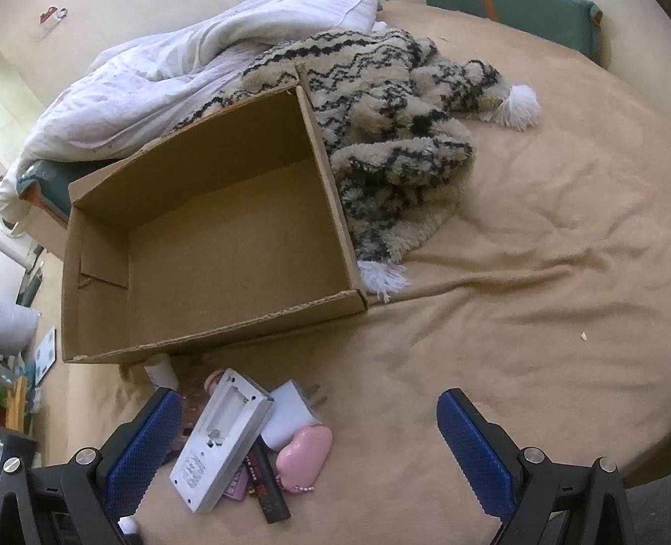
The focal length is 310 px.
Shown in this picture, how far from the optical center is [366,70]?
352 millimetres

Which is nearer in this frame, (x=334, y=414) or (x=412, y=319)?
(x=334, y=414)

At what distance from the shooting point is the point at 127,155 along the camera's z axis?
52.7cm

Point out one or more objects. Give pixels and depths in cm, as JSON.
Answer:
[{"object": "charger", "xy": [220, 442], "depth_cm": 18.6}, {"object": "box", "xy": [215, 238], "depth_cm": 31.5}, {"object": "patterned knit blanket", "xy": [389, 124], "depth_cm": 29.3}, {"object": "white plug adapter", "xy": [289, 412], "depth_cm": 20.6}, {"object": "black stick", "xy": [269, 492], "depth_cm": 17.7}]

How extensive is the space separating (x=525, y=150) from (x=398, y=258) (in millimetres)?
243

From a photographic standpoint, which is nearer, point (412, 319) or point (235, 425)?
point (235, 425)

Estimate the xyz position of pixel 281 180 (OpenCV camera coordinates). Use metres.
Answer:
(-0.056, -0.101, 0.318)

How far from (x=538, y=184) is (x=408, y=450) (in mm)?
304

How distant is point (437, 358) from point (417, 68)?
15.93 inches

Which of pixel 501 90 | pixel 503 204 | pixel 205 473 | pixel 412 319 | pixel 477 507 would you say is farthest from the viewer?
pixel 501 90

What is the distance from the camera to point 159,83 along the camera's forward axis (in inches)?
20.71

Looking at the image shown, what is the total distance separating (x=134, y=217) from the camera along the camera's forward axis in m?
0.32

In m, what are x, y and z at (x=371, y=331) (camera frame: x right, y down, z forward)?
(0.030, 0.048, 0.248)

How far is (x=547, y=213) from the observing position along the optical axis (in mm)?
258

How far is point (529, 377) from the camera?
0.633 feet

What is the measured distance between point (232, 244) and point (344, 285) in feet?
0.42

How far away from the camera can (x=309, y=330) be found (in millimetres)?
261

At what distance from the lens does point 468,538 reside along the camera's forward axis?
0.14m
